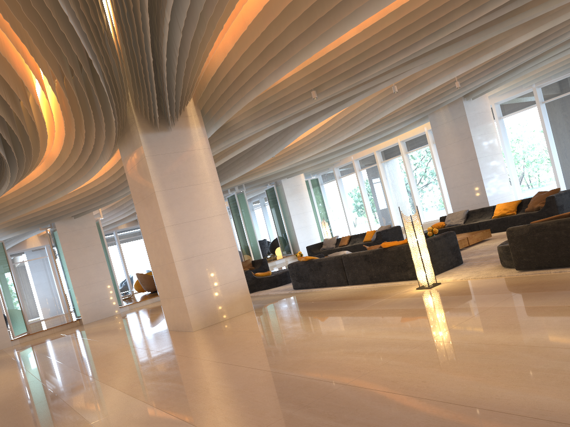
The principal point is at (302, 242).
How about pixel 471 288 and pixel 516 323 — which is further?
pixel 471 288

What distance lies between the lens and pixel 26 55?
6079 millimetres

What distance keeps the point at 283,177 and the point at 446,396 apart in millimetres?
18680

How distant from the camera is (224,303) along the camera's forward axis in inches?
351

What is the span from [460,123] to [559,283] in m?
9.68

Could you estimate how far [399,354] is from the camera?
422cm

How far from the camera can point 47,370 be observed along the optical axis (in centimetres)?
860

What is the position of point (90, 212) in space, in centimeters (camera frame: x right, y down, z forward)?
(-689, -96, 1607)

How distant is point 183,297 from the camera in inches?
336

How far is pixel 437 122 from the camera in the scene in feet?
47.6

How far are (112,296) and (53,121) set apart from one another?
9722mm

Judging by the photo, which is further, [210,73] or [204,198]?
[204,198]

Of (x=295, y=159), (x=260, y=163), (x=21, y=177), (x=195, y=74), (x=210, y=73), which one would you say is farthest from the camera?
(x=295, y=159)

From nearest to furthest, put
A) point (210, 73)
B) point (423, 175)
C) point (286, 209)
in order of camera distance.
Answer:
point (210, 73) < point (423, 175) < point (286, 209)

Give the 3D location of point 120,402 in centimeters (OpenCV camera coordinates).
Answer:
(-187, 166, 509)

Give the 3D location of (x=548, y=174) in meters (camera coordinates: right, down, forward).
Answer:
(7.46, -2.06, 14.98)

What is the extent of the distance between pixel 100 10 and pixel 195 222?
3930 millimetres

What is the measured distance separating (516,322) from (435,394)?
147 centimetres

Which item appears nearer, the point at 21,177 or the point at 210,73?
the point at 210,73

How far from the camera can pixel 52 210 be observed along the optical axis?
610 inches

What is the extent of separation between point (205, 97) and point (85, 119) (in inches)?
91.1

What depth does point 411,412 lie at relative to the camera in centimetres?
302

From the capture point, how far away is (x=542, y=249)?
5893 mm
